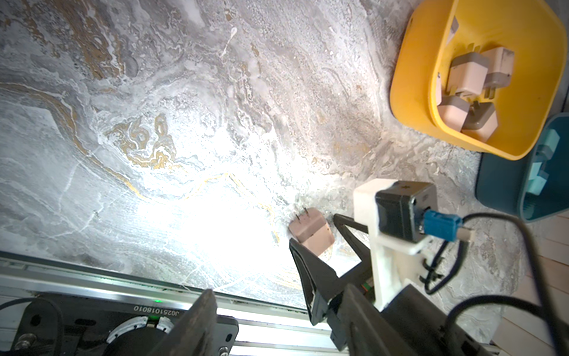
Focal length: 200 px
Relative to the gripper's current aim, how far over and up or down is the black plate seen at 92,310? Left by 17.9 cm and down by 10.0 cm.
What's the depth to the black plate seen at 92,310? 19.0 cm.
